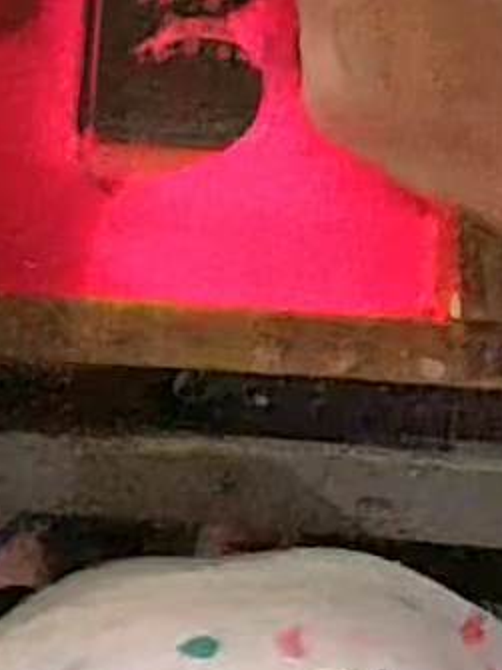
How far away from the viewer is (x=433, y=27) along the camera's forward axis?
0.334 metres

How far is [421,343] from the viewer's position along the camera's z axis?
441mm

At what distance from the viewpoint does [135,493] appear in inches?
19.43

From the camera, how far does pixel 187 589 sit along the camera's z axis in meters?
0.432

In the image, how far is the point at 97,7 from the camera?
456mm

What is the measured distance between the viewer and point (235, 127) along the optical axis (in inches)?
18.42

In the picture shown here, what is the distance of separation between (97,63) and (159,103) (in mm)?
27

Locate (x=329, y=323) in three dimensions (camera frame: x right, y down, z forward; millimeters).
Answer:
(27, -4, 439)

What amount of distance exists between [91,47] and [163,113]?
0.116ft

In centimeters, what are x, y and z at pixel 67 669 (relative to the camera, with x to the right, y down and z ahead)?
(-5.5, 10.0, 39.1)

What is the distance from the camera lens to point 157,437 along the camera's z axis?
48.6cm

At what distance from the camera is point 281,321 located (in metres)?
0.436

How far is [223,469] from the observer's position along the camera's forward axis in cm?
49.2

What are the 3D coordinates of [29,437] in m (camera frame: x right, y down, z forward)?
(-0.083, 0.038, 0.480)

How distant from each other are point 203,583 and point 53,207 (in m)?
0.143
